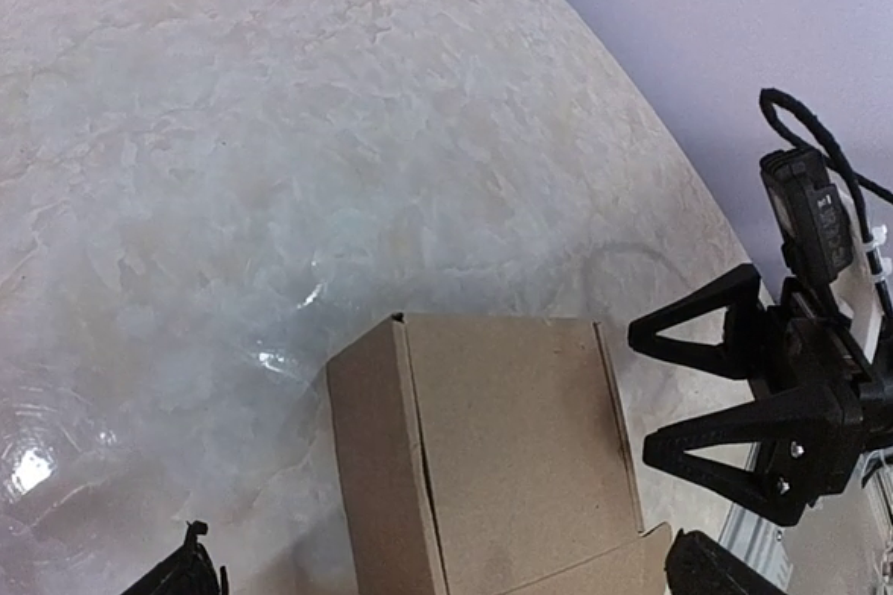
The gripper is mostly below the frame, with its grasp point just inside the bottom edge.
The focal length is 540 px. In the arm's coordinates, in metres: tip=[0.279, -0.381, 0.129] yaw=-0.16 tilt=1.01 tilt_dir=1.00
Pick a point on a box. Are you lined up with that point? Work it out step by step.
Box: at (483, 450)
Going straight down, the gripper lands at: (273, 553)
Offset right in the picture ≈ 0.055 m
Offset up in the picture ≈ 0.037 m
Picture right, in the arm's axes = (cos(yaw), sin(yaw)) = (cos(-0.16), sin(-0.16)) = (0.987, -0.159)
Picture up, in the arm's axes = (-sin(yaw), cos(yaw)) = (0.159, 0.987)
Move = offset right × picture right + offset up × picture up = 0.055 × (0.987, -0.159) + 0.037 × (0.159, 0.987) = (0.060, 0.028) m
New position = tip + move = (0.279, -0.381) + (0.060, 0.028) = (0.339, -0.353) m
Distance to move = √(0.060² + 0.028²) = 0.066 m
Lined up (within 0.02 m)? 0.066 ≥ 0.02, so no
